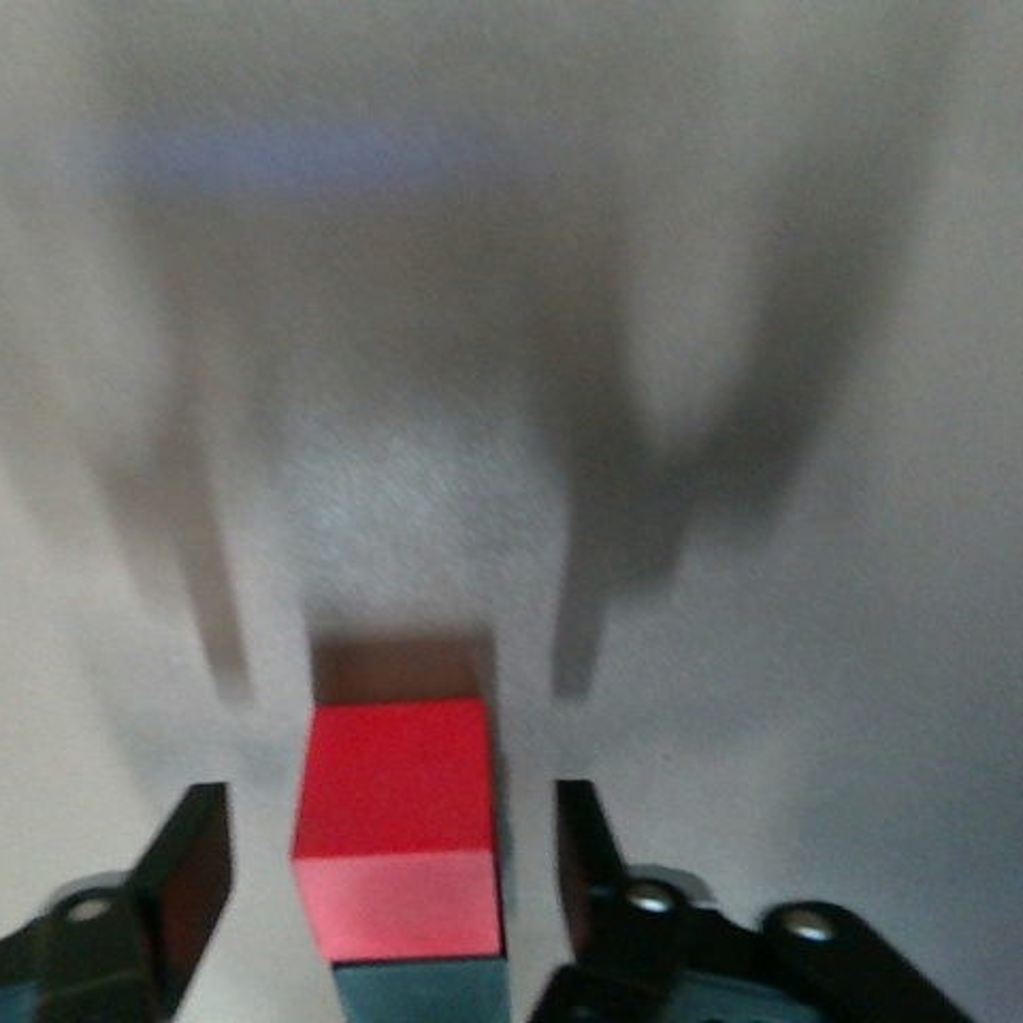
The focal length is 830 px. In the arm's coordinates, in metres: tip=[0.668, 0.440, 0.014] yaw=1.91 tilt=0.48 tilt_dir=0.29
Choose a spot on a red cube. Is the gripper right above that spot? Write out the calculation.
Red cube: at (395, 864)
Spot straight below the gripper: (392, 815)
Offset right in the image ≈ 0.003 m
Offset up in the image ≈ 0.014 m (as if seen from straight overhead; perspective puts the point's pixel below the landing spot)
Image right, in the arm's axes = (cos(yaw), sin(yaw)) = (cos(1.91), sin(1.91)) = (-0.333, 0.943)
Image up, in the arm's axes = (-sin(yaw), cos(yaw)) = (-0.943, -0.333)
Move = offset right × image right + offset up × image up = 0.003 × (-0.333, 0.943) + 0.014 × (-0.943, -0.333) = (-0.014, -0.002) m
Goal = tip + move = (0.668, 0.440) + (-0.014, -0.002) = (0.654, 0.438) m
Length of the move = √((-0.014)² + (-0.002)²) = 0.014 m
Lined up (within 0.02 m)? 0.014 < 0.02, so yes
